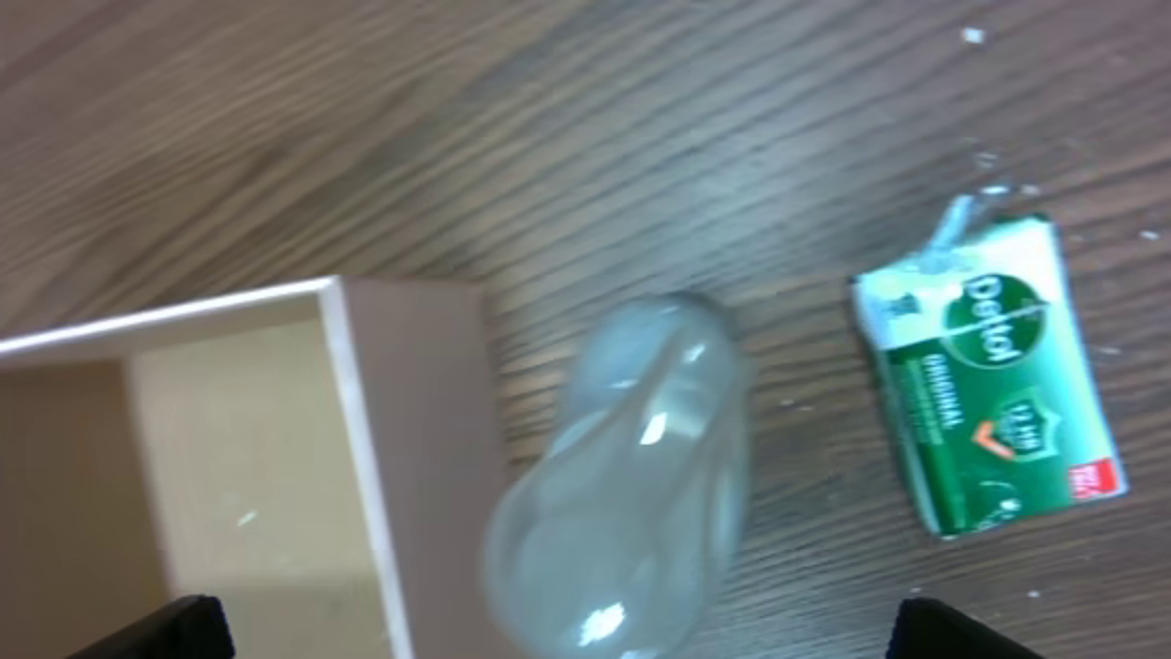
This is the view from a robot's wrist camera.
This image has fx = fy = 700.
### Could you tell me how long the soap is in the real world in centimetres?
Measured end to end, the soap is approximately 9.8 cm.

